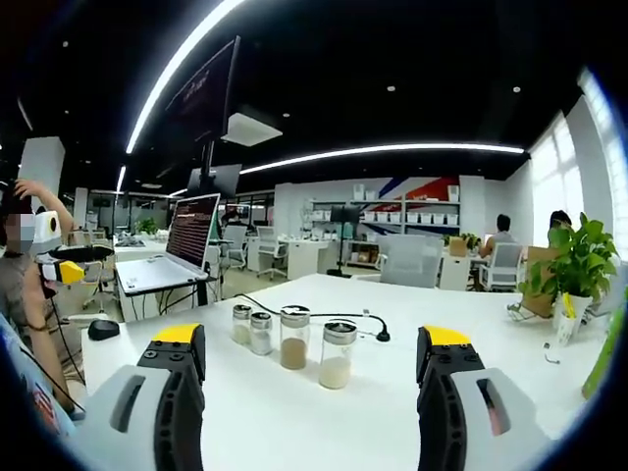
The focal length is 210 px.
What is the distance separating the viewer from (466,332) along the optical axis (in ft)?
1.393

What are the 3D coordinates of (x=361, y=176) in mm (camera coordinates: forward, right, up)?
(5241, 1308, 1562)

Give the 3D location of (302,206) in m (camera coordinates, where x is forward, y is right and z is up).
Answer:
(5.407, -0.247, 0.748)

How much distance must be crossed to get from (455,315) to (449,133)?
3519 mm

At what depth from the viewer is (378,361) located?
0.364 metres

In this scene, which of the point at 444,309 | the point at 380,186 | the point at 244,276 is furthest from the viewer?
the point at 380,186

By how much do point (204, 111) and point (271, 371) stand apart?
25.93 inches

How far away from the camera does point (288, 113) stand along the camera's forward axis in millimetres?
2637

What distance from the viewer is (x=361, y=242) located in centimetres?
494.3

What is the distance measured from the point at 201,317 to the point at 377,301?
2.047 feet

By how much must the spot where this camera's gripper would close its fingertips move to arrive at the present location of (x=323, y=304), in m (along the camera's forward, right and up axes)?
(0.595, 0.029, -0.197)

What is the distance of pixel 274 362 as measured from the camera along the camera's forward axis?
35.8cm

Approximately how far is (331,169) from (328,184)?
429 millimetres

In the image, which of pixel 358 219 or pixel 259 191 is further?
pixel 259 191

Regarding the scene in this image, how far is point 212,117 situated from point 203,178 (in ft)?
0.975

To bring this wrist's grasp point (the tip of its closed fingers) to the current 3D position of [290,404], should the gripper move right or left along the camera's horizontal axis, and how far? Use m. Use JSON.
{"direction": "left", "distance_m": 0.044}

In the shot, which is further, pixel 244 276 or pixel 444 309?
pixel 244 276

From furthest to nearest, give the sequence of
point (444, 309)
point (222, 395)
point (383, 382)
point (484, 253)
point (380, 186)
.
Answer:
point (380, 186), point (484, 253), point (444, 309), point (383, 382), point (222, 395)

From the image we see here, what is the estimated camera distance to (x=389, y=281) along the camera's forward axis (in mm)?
1459

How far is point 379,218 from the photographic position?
16.110ft

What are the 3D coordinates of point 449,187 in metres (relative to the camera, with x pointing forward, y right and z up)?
(3.862, 3.113, 1.068)

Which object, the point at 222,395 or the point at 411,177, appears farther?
the point at 411,177

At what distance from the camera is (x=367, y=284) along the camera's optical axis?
1.037 m

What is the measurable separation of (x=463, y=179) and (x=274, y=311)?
4.911 meters

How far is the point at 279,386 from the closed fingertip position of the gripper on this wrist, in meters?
0.269

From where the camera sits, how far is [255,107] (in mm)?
2389

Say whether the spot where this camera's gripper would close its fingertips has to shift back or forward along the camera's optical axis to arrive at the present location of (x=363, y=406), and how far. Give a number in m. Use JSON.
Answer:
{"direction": "forward", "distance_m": 0.107}
